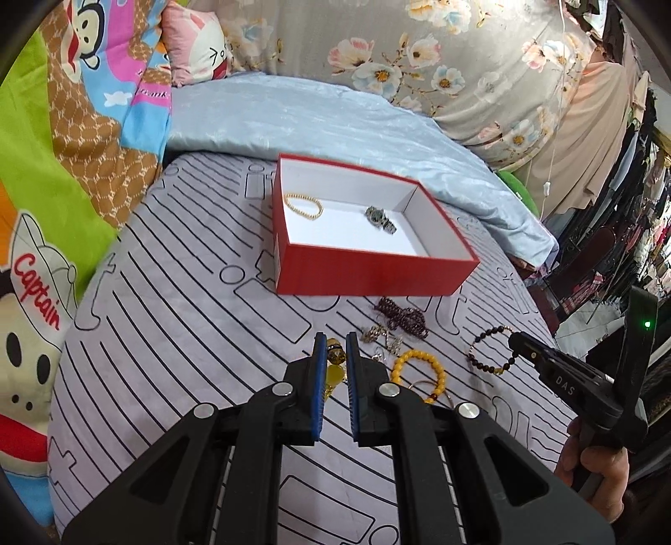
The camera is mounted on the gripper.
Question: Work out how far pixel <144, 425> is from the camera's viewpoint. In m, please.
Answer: 0.124m

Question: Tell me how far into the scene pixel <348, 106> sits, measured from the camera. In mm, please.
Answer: 827mm

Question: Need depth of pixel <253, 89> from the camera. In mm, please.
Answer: 671mm

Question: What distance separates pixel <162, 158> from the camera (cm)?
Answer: 33.8cm

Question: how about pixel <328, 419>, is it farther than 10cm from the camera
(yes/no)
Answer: Yes

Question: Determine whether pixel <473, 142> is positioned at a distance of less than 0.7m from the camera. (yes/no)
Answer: No

